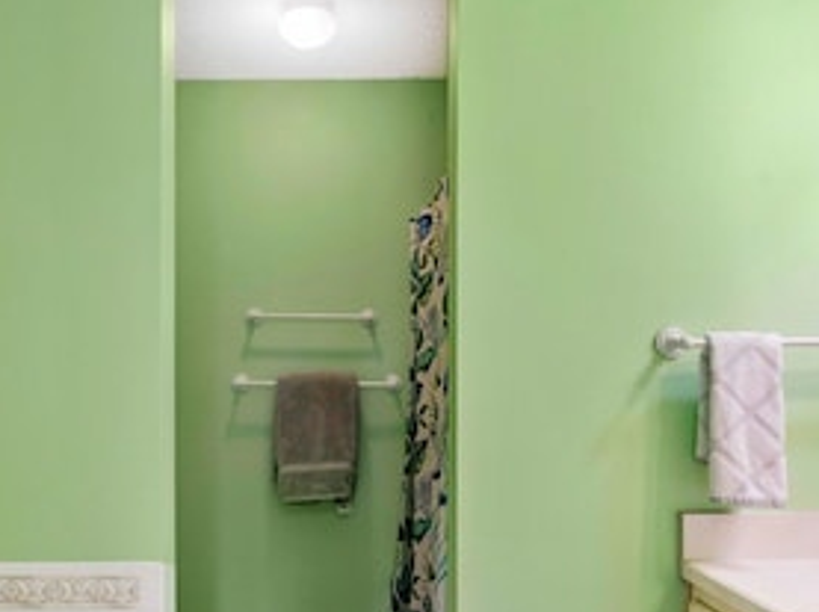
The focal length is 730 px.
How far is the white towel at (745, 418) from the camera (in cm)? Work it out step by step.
Endpoints: (740, 330), (746, 506)
Real span: about 36.0 cm
Apparent span = sqrt((746 - 740)^2 + (506 - 330)^2) = 176 px
Depth = focal length * real span / apparent span = 730 * 36.0 / 176 = 149.3 cm
